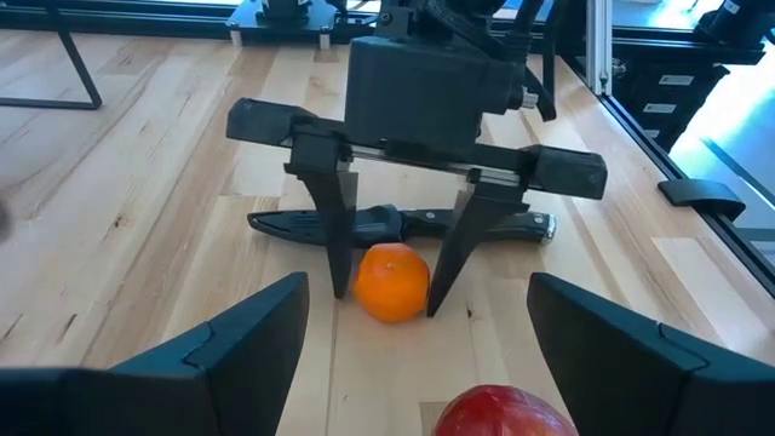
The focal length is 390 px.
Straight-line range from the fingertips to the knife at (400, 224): 14.0 cm.
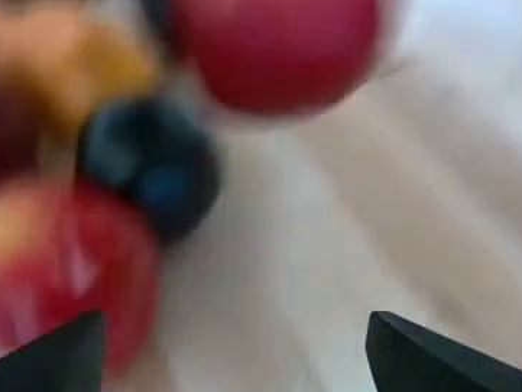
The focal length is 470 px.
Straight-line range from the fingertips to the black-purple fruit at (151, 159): 7.2 cm.
